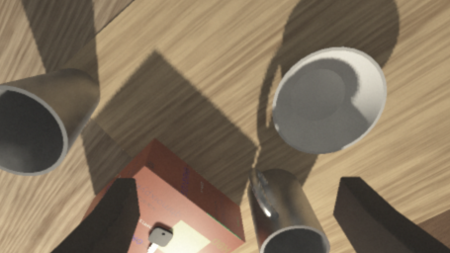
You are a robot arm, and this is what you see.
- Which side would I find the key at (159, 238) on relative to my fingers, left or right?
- left
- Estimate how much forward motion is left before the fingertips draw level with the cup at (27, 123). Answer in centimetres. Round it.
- 15 cm
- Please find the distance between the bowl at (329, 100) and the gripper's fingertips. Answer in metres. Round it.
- 0.23 m
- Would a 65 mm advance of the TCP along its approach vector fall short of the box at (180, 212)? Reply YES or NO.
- YES
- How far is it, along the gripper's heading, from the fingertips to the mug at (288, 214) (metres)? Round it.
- 0.13 m
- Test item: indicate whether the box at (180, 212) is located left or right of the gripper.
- left
